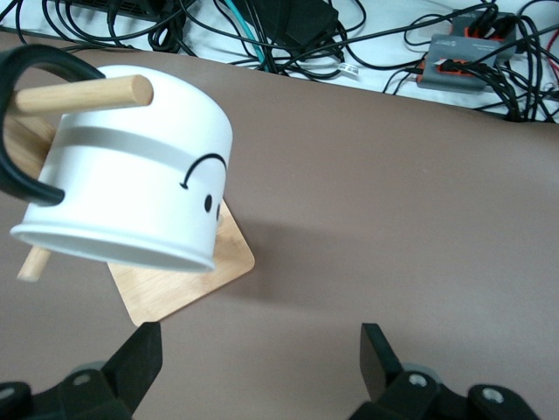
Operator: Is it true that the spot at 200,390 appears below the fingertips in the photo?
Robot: yes
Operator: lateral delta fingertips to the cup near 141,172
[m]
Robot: left by 0.052 metres
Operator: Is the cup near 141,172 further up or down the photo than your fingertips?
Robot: up
